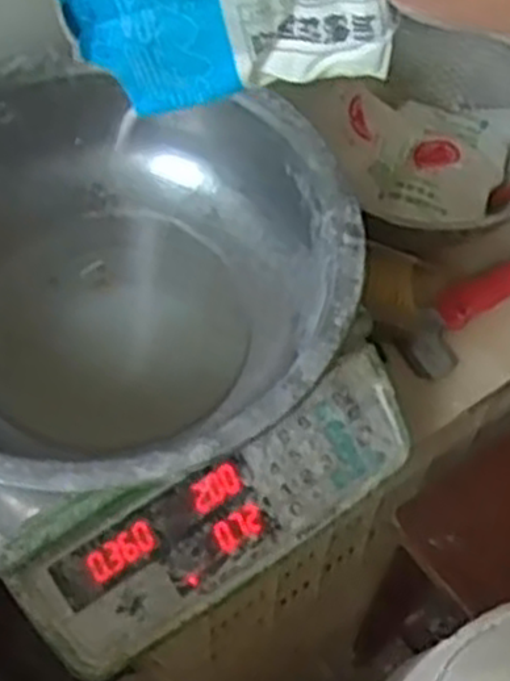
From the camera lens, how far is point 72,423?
668mm

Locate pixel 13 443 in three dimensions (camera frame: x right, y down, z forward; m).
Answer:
(-0.164, 0.070, 0.648)

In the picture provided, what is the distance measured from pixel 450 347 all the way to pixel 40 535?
0.393 m

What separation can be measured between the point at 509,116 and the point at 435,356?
244 mm

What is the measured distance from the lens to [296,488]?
2.333 feet

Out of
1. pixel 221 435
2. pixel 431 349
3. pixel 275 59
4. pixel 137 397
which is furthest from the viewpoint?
pixel 431 349

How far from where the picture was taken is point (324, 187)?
0.658 meters

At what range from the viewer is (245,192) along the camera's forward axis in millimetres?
735

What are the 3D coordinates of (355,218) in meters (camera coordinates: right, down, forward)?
(0.065, -0.078, 0.635)

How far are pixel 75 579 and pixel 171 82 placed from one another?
343mm

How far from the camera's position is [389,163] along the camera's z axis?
2.896ft

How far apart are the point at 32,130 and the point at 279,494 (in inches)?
12.66

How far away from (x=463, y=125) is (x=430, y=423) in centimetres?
30.5

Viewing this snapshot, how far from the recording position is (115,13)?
0.459 m

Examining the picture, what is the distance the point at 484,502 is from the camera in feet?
2.899

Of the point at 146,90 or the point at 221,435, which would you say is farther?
the point at 221,435

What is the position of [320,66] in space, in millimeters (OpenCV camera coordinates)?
(30, -128, 470)

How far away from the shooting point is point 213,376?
69.7cm

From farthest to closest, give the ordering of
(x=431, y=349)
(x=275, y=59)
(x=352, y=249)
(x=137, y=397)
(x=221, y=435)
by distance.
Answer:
(x=431, y=349), (x=137, y=397), (x=352, y=249), (x=221, y=435), (x=275, y=59)

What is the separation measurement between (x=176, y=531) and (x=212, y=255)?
21.2 centimetres

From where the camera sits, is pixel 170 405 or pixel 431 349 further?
pixel 431 349

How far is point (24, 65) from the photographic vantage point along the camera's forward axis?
0.698 meters

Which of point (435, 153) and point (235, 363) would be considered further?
point (435, 153)
